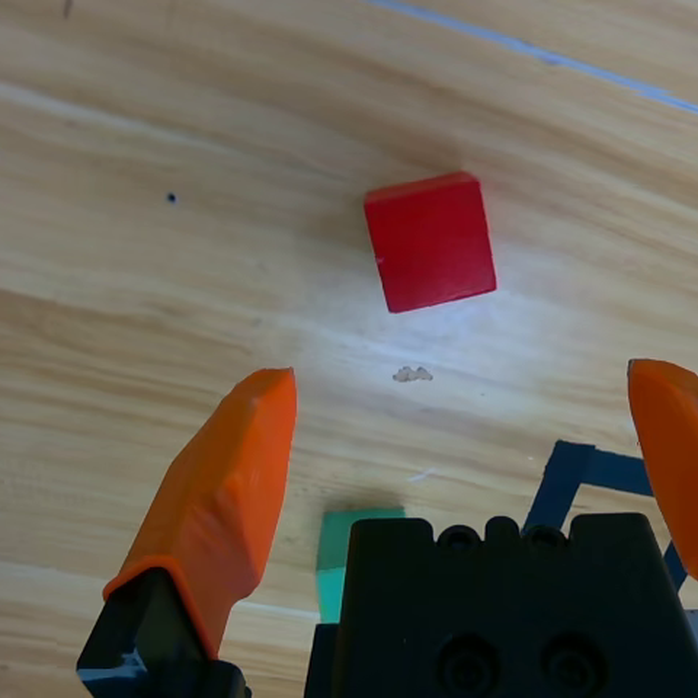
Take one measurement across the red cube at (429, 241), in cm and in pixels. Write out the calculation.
Physical span: about 4.1 cm
Edge pixels: (374, 254), (489, 229)
Span in pixels = sqrt((489 - 374)^2 + (254 - 229)^2) = 118 px
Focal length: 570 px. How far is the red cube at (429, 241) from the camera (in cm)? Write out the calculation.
Depth = focal length * physical span / span in pixels = 570 * 4.1 / 118 = 19.8 cm
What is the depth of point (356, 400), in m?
0.260
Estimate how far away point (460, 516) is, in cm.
28.7
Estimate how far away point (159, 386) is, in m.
0.250
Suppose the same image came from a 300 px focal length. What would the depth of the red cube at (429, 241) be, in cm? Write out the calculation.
Depth = focal length * physical span / span in pixels = 300 * 4.1 / 118 = 10.4 cm
